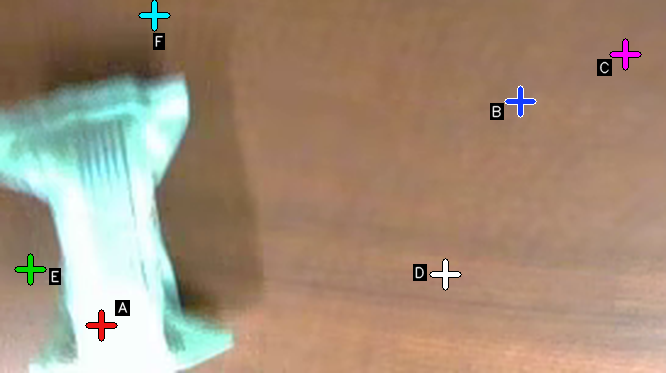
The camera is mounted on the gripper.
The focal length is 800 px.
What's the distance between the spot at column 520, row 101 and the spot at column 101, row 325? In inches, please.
approx. 6.8 in
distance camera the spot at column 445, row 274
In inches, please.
approx. 12.2 in
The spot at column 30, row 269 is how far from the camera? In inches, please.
approx. 12.7 in
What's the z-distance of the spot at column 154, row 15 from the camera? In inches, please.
approx. 11.5 in
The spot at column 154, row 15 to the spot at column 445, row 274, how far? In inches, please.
approx. 5.8 in
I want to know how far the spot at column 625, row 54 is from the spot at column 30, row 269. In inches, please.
approx. 9.6 in
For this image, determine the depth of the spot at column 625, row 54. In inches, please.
approx. 11.3 in
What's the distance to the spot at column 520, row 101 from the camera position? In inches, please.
approx. 11.5 in
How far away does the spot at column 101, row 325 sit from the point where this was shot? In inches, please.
approx. 11.0 in
